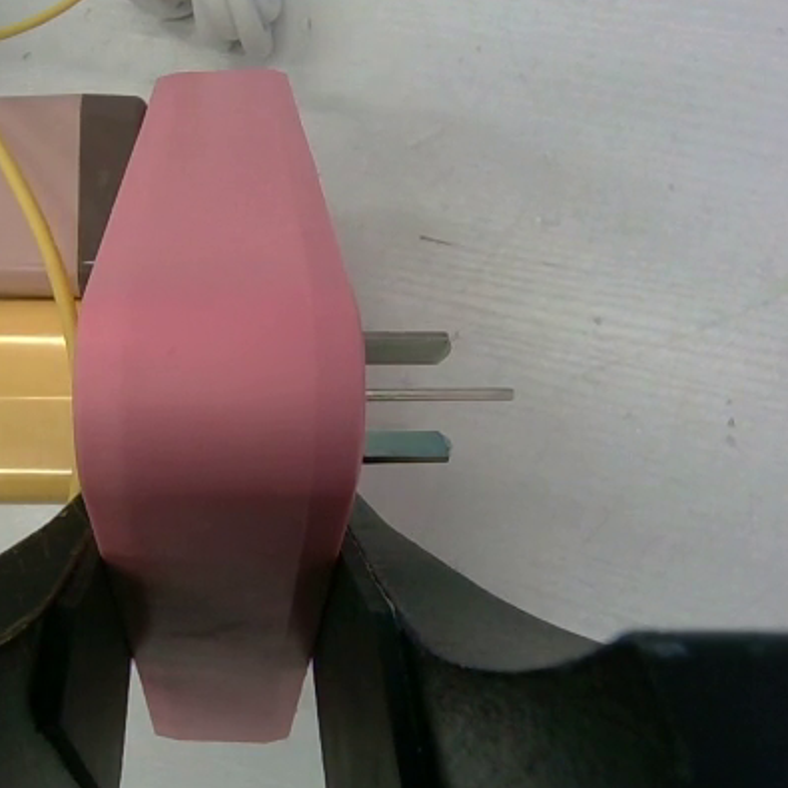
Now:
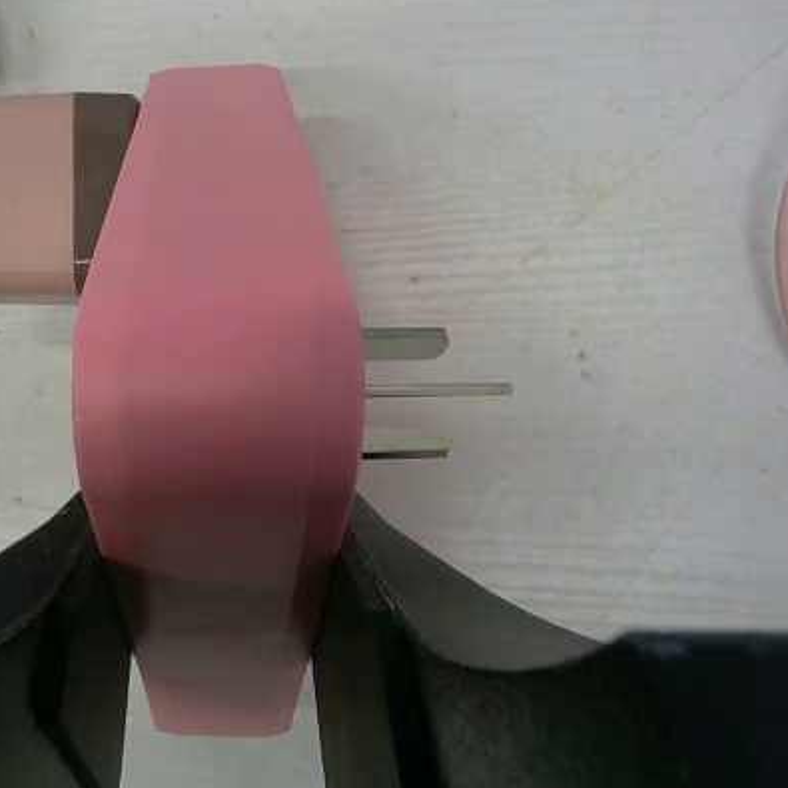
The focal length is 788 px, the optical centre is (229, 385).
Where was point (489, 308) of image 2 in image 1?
[659, 361]
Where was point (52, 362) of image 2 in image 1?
hidden
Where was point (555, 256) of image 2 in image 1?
[731, 331]
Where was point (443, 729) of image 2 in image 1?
on the gripper
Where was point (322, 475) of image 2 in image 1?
on the gripper
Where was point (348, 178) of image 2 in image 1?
[561, 218]
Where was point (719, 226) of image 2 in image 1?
out of view
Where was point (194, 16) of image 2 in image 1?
[460, 45]
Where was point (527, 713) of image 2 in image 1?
on the gripper
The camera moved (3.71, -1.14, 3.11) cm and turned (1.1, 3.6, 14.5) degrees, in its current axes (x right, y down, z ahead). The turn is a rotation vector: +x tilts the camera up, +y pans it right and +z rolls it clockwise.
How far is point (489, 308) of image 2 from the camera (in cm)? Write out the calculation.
Match in image 1: (659, 361)
Lens distortion: small
Corrected for the turn = (659, 361) rotated by (-1.1, -3.6, -14.5) degrees = (580, 279)
Parallax in x = 580 - 489 = 91 px
Pixels from centre = 580 - 229 = 351 px
Depth = (focal length · move right - pixels from centre · move ahead) / parallax = (788 · 3.71 - 351 · 3.11) / 91 = (2923.48 - 1091.61) / 91 = 1831.87 / 91 = 20.1 cm
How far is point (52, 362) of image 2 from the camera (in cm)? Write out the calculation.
Match in image 1: hidden, so can't triangulate
Depth by eye ≈ 22.1 cm
